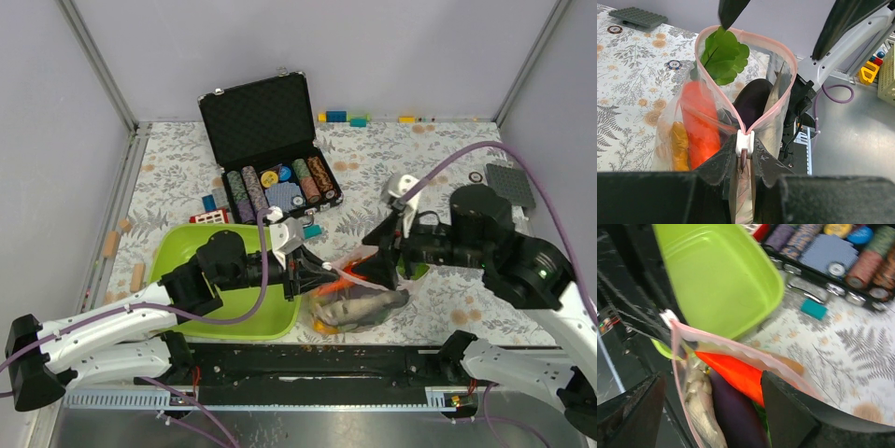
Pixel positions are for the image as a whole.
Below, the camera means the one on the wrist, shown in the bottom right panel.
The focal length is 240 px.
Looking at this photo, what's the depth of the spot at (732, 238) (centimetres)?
About 58.6 cm.
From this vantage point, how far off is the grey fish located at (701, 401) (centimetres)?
About 23.9 cm.
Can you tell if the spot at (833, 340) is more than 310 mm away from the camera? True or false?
True.
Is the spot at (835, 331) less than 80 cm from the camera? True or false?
True.
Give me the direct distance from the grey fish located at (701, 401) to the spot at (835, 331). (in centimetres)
About 35.9 cm.
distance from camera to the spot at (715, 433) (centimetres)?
About 22.8 cm.
